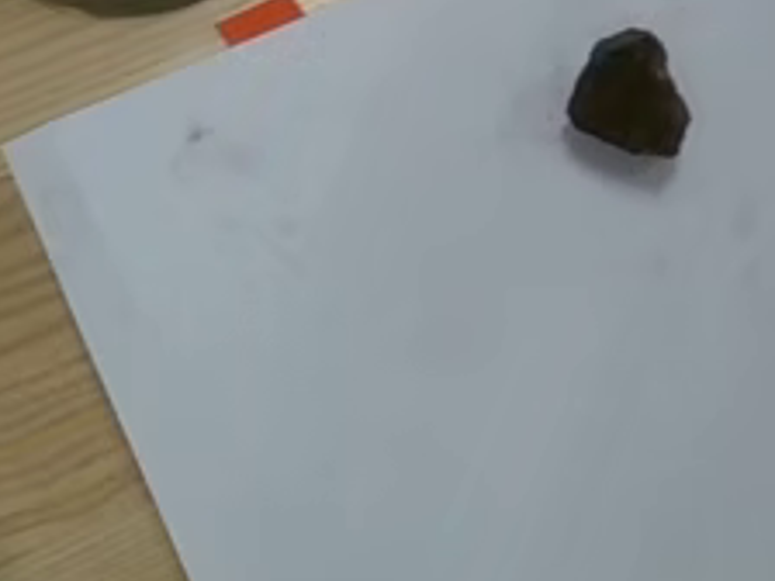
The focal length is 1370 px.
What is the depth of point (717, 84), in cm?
31.2
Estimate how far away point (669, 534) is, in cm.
27.8
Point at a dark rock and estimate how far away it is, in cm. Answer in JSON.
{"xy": [624, 102], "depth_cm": 29.5}
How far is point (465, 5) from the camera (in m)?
0.32
